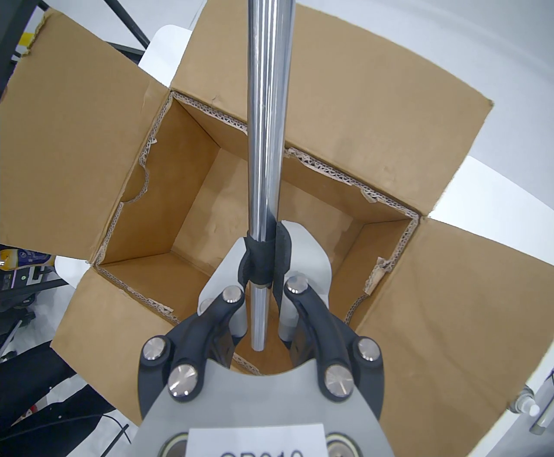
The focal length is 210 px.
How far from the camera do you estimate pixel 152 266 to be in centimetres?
31.6

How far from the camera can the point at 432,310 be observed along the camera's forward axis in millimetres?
192

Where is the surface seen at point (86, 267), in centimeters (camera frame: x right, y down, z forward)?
(-38.7, 8.8, 42.2)

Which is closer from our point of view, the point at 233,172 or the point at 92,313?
the point at 92,313

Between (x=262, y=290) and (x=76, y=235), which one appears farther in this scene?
(x=76, y=235)

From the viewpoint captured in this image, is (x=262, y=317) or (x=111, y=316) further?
(x=111, y=316)

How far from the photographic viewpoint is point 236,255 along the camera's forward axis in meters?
0.11

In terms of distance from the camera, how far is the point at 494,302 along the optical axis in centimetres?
16.7

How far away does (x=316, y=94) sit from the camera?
0.20 metres

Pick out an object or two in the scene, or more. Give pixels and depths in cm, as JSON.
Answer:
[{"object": "steel rod", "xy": [265, 130], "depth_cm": 8.3}]

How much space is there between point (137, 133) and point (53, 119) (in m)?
0.07

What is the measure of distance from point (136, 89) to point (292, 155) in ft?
0.59

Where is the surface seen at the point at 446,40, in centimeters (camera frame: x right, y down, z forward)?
(83.7, -89.5, 90.4)

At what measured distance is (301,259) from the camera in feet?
0.30

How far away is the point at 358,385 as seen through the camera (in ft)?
0.19

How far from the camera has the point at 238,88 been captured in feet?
0.71

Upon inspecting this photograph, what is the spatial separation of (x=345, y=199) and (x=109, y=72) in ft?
0.95

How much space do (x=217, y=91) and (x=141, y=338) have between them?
0.28 metres
